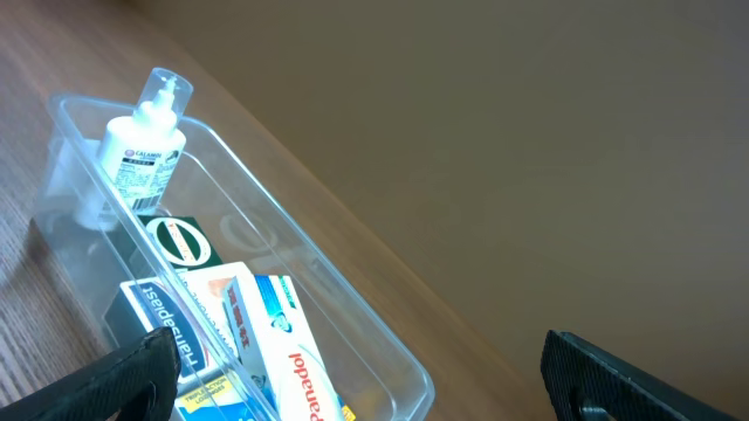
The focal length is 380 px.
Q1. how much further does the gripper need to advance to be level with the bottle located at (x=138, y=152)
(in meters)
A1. 0.200 meters along the approach axis.

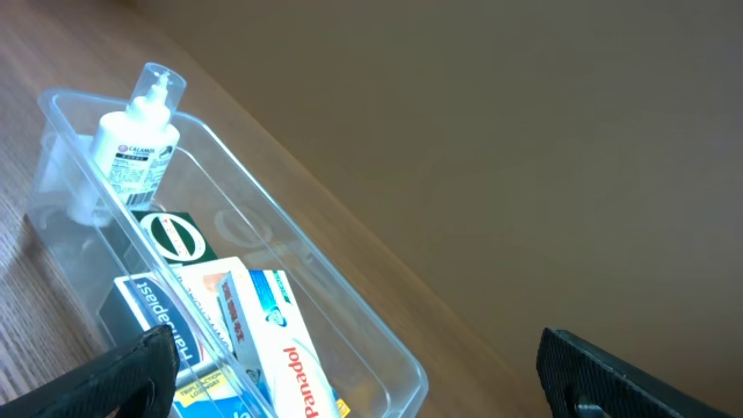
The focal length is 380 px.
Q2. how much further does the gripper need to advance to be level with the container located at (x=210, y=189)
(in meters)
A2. 0.253 meters along the approach axis.

